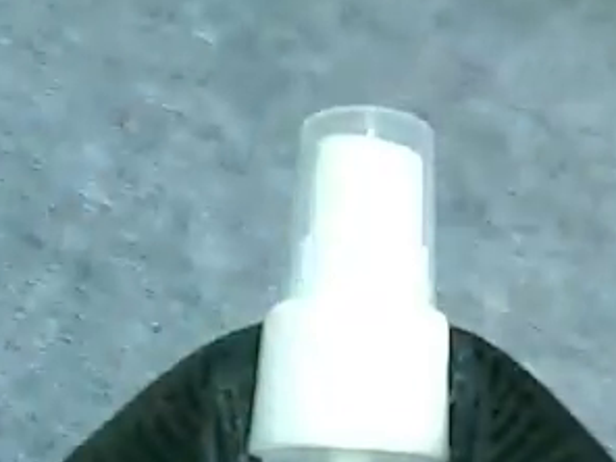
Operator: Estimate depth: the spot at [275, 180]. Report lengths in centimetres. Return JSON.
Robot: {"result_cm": 20.9}
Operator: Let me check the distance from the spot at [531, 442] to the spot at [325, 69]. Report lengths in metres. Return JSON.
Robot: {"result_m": 0.116}
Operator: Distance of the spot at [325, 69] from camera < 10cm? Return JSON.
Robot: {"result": false}
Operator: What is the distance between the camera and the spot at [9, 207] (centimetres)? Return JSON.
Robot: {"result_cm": 21.5}
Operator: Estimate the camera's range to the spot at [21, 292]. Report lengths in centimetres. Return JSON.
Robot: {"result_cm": 22.1}
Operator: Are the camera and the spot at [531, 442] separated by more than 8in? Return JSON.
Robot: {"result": false}
